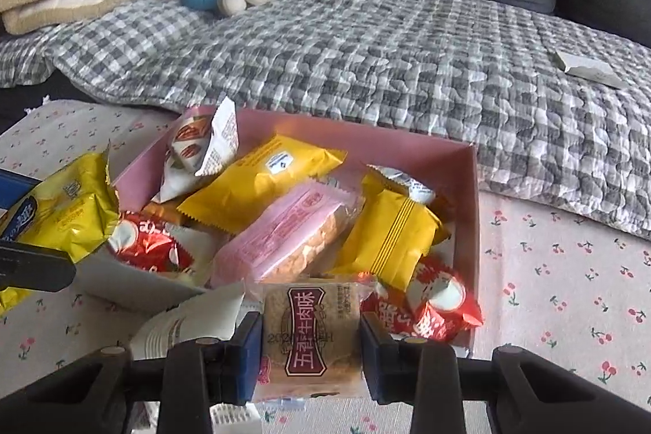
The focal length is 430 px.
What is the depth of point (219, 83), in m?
0.44
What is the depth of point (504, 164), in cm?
34.3
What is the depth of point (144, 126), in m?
0.45
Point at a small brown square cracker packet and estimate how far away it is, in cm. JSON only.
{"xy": [312, 353], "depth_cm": 13.2}
